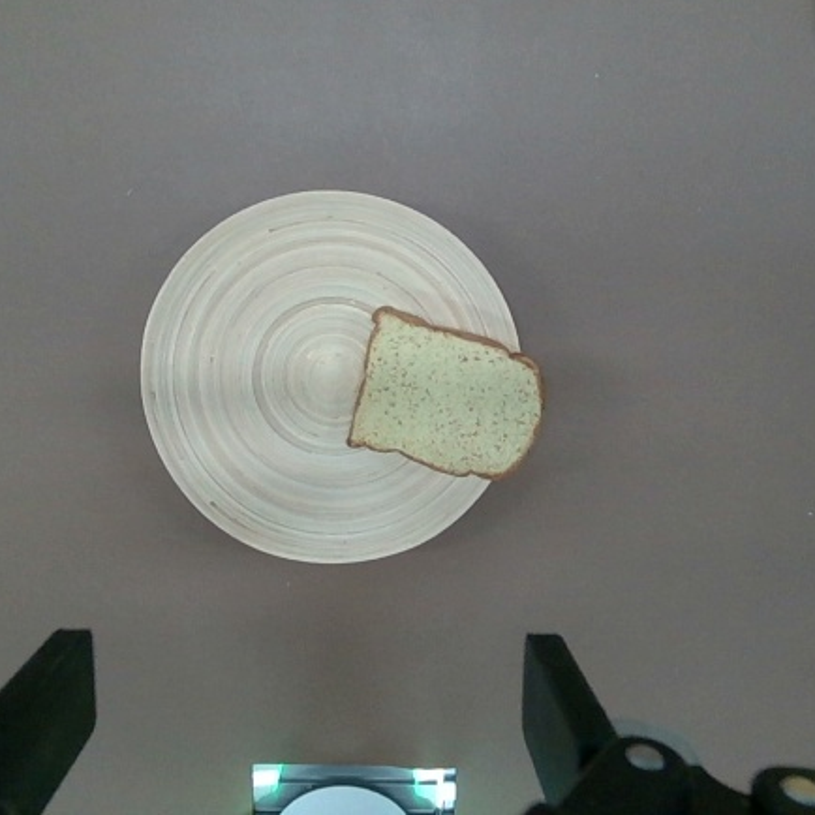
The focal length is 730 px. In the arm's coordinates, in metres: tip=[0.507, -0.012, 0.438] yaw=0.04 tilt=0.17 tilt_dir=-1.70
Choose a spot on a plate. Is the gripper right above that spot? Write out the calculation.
Plate: pixel (260, 325)
Where the gripper would land: (361, 315)
Error right in the picture ~ -0.080 m
Error up in the picture ~ -0.008 m
Picture right, in the arm's axes = (cos(yaw), sin(yaw)) = (cos(0.04), sin(0.04)) = (0.999, 0.040)
Picture up, in the arm's axes = (-sin(yaw), cos(yaw)) = (-0.040, 0.999)
Move = error right * picture right + error up * picture up = -0.080 * (0.999, 0.040) + (-0.008) * (-0.040, 0.999) = (-0.080, -0.011) m
New position = tip + move = (0.507, -0.012) + (-0.080, -0.011) = (0.427, -0.023) m
Length of the move = sqrt((-0.080)**2 + (-0.011)**2) = 0.081 m
Lined up (within 0.02 m)? 0.081 >= 0.02, so no
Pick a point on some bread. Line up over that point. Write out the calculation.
Bread: pixel (451, 400)
Where the gripper would land: (361, 315)
Error right in the picture ~ 0.070 m
Error up in the picture ~ -0.061 m
Picture right, in the arm's axes = (cos(yaw), sin(yaw)) = (cos(0.04), sin(0.04)) = (0.999, 0.040)
Picture up, in the arm's axes = (-sin(yaw), cos(yaw)) = (-0.040, 0.999)
Move = error right * picture right + error up * picture up = 0.070 * (0.999, 0.040) + (-0.061) * (-0.040, 0.999) = (0.072, -0.058) m
New position = tip + move = (0.507, -0.012) + (0.072, -0.058) = (0.579, -0.070) m
Length of the move = sqrt(0.072**2 + (-0.058)**2) = 0.092 m
Lined up before the move (within 0.02 m)? 0.092 >= 0.02, so no
